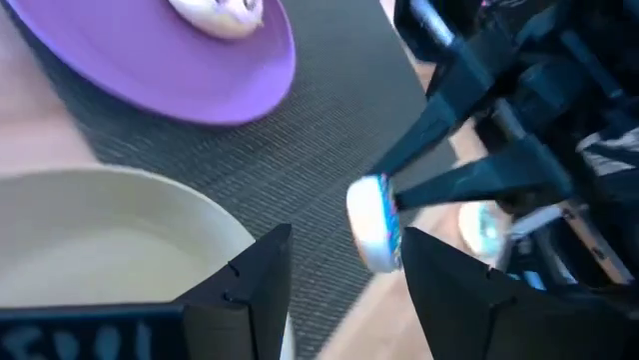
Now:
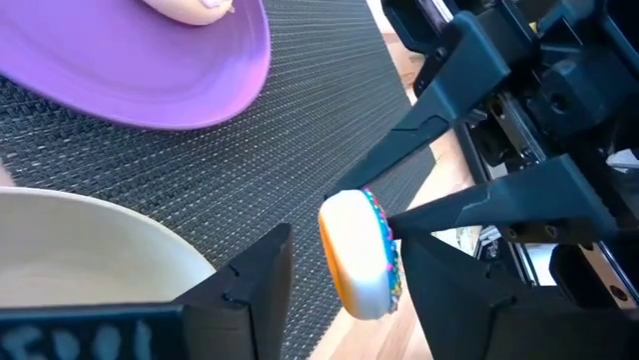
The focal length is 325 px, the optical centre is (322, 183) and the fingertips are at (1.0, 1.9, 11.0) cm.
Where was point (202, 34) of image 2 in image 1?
[235, 46]
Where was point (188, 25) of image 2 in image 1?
[223, 39]
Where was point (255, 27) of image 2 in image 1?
[281, 37]
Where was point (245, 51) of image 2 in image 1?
[273, 58]
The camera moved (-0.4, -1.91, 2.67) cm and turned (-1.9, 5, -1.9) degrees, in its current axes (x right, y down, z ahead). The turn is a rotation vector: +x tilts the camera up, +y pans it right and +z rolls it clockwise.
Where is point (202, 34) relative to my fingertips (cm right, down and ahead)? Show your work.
Match in image 1: (235, 46)
Lens distortion: small
With the camera's turn undone = (235, 46) rotated by (1.9, -5, 1.9) degrees = (207, 26)
Disparity in y = 26 - 34 = -8 px, too small to triangulate
Depth by eye ≈ 22.8 cm
Right of the camera ≈ -8.5 cm
Down from the camera ≈ -10.6 cm
From the fingertips = (right, down, depth) - fingertips = (-8.5, -10.6, 22.8) - (1.0, 1.9, 11.0) = (-9.5, -12.5, 11.8) cm
Is that point where the fingertips would close? no
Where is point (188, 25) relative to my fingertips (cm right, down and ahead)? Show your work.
Match in image 1: (223, 39)
Lens distortion: small
With the camera's turn undone = (223, 39) rotated by (1.9, -5, 1.9) degrees = (195, 17)
Disparity in y = 17 - 25 = -8 px, too small to triangulate
Depth by eye ≈ 22.1 cm
Right of the camera ≈ -9.2 cm
Down from the camera ≈ -10.9 cm
From the fingertips = (right, down, depth) - fingertips = (-9.2, -10.9, 22.1) - (1.0, 1.9, 11.0) = (-10.2, -12.8, 11.1) cm
Is that point where the fingertips would close? no
